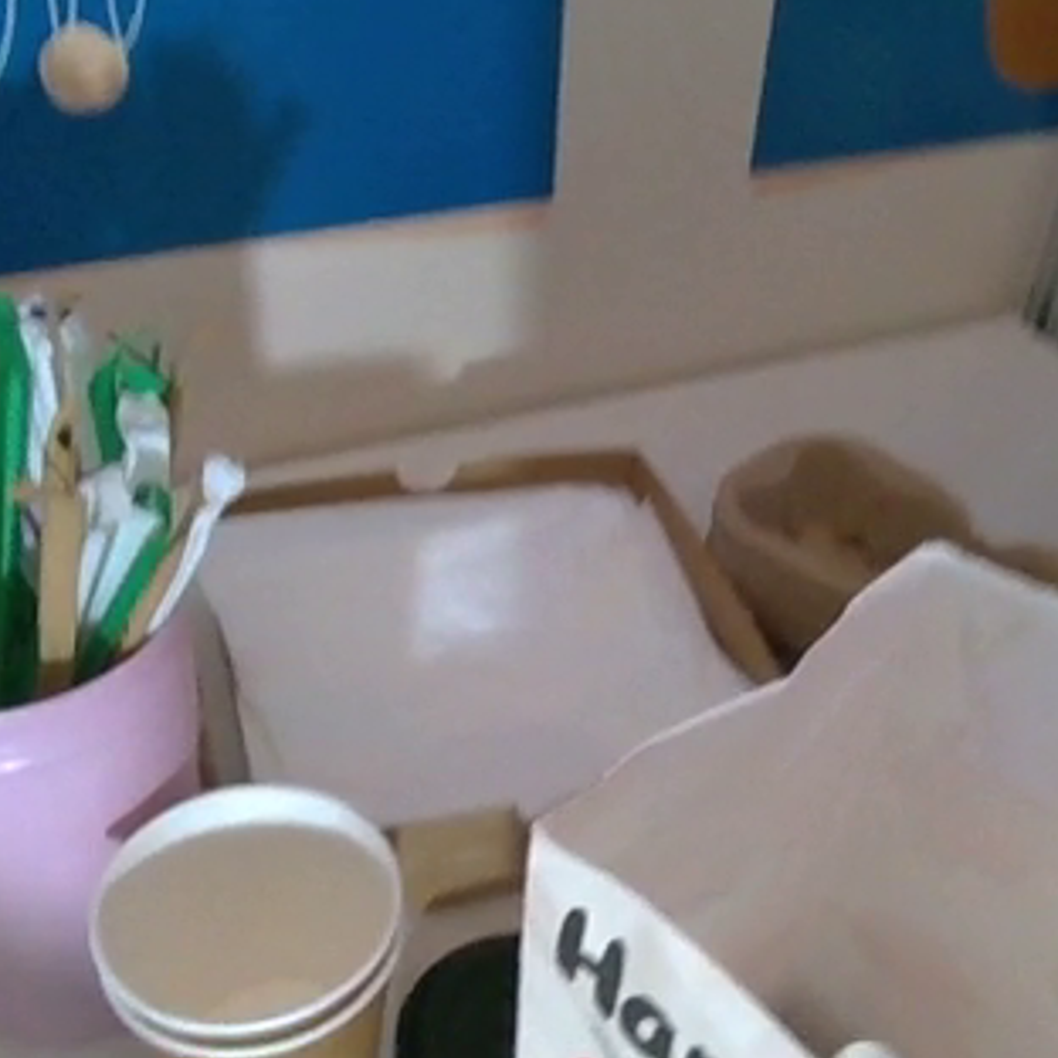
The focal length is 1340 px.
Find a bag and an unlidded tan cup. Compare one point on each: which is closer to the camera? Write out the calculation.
Bag: at (1012, 842), depth: about 29.8 cm
Unlidded tan cup: at (249, 910), depth: about 38.7 cm
Compare the depths: 29.8 < 38.7
Closer: bag
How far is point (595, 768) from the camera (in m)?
0.54
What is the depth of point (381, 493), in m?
0.63
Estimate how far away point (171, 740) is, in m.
0.42
